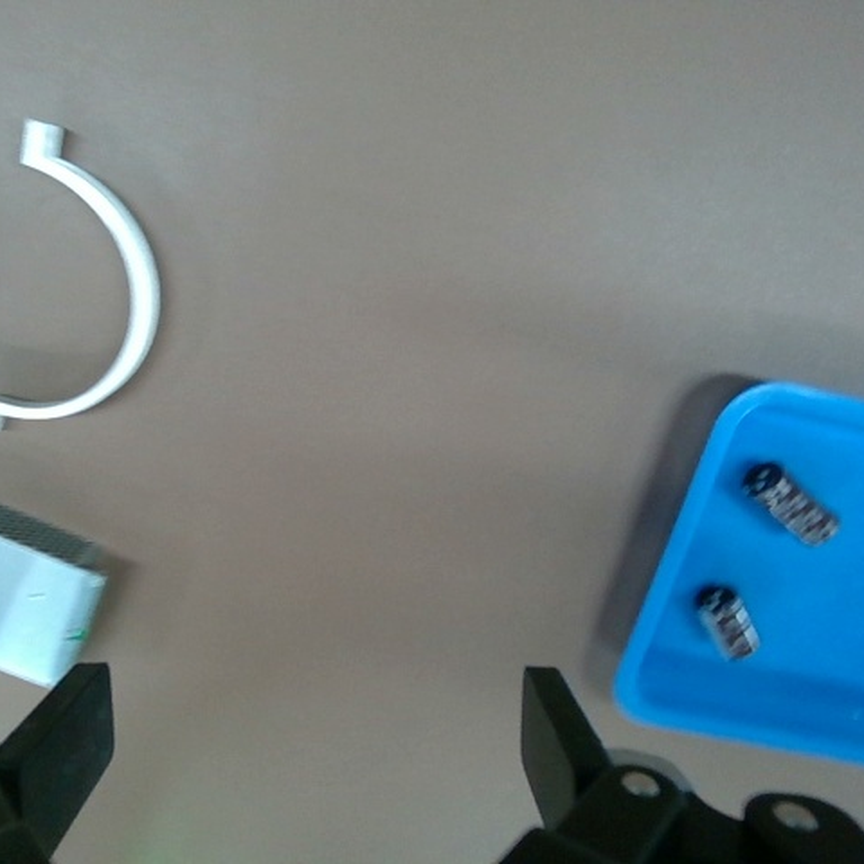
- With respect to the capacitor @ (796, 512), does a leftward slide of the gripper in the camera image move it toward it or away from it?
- Away from it.
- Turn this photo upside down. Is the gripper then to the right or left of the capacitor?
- Right.
